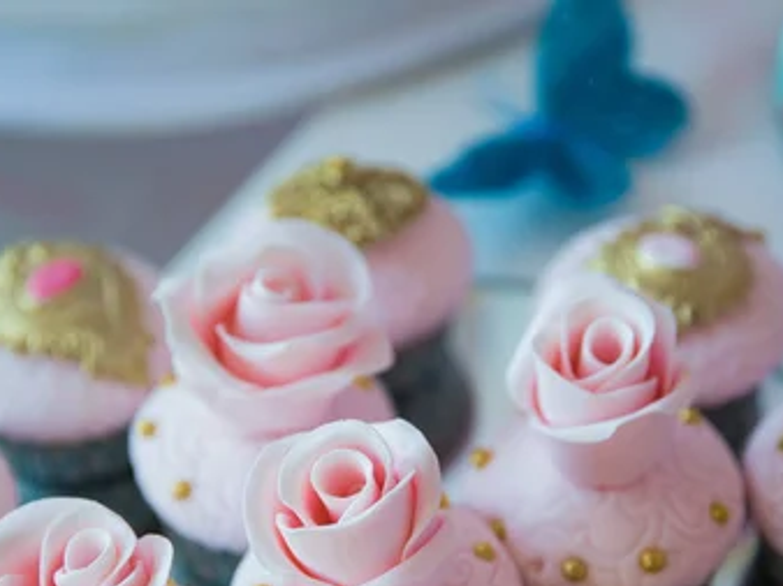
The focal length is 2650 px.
**What depth would a depth sensor at the camera report for the spot at pixel <126, 5>?
[A] 0.444 m
[B] 0.847 m
[C] 1.614 m**
[B] 0.847 m

**distance from camera to the pink frosting at <612, 522>?
[A] 0.611 m
[B] 0.399 m**
[A] 0.611 m

**What's the depth to the spot at pixel <550, 133>?
[A] 0.779 m
[B] 1.628 m**
[A] 0.779 m

**Quick one: depth of the spot at pixel <205, 288>?
[A] 0.607 m
[B] 0.286 m**
[A] 0.607 m

**Distance from the spot at pixel <205, 288> to the pink frosting at <612, 522>?
[A] 0.108 m
[B] 0.177 m**
[A] 0.108 m

**what is distance of the spot at pixel <392, 142> to the camera
[A] 0.421 m
[B] 0.845 m
[C] 1.697 m**
[B] 0.845 m

